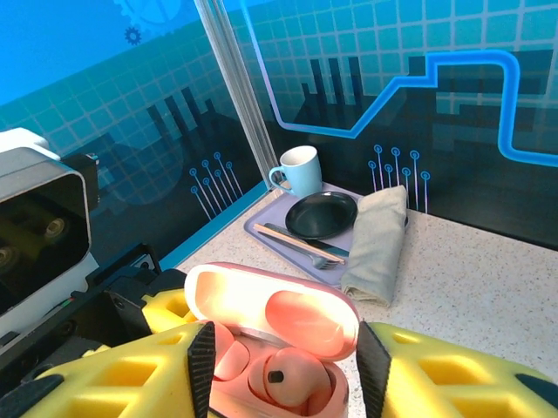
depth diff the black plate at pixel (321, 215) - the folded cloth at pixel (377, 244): 0.135 metres.
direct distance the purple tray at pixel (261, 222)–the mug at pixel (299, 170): 0.145 metres.
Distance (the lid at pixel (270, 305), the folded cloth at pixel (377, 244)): 0.509 metres.
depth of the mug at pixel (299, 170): 0.732 metres.
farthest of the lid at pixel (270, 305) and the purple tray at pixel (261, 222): The purple tray.
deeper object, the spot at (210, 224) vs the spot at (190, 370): The spot at (210, 224).
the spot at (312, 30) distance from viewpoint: 0.592 metres.
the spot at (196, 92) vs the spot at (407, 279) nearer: The spot at (407, 279).
